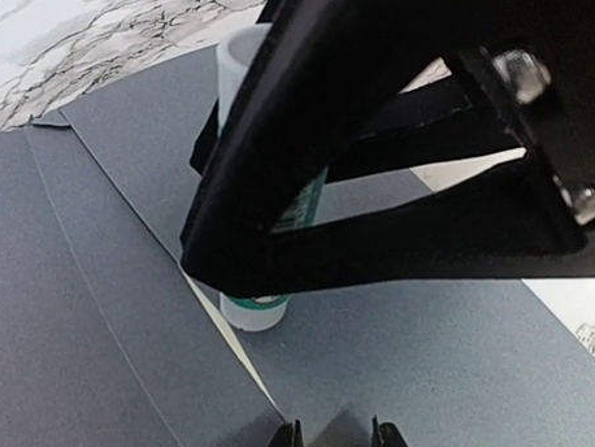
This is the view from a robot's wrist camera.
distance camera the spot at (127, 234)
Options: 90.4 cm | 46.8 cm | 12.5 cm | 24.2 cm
12.5 cm
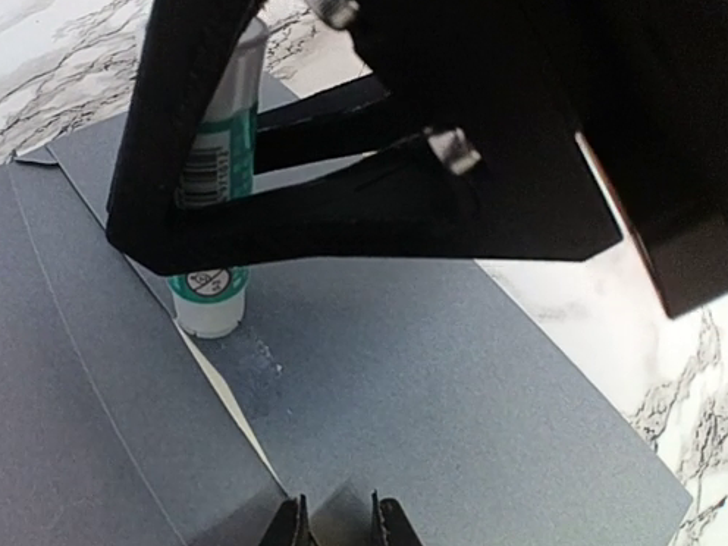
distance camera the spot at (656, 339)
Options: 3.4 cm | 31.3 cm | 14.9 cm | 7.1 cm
14.9 cm
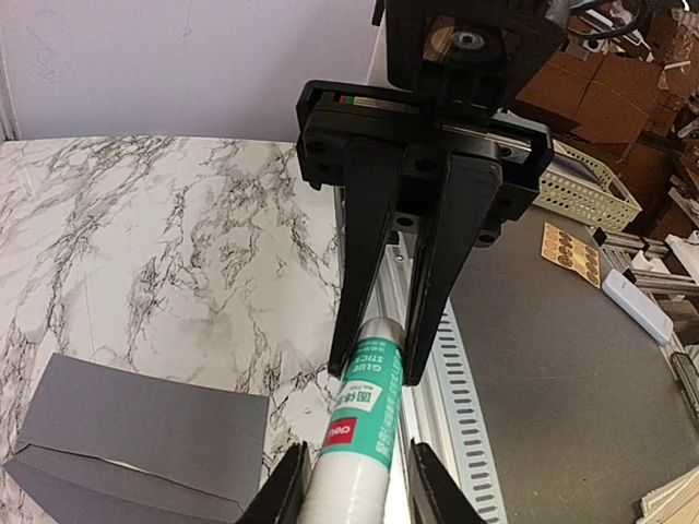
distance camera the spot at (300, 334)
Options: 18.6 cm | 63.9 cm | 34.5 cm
34.5 cm
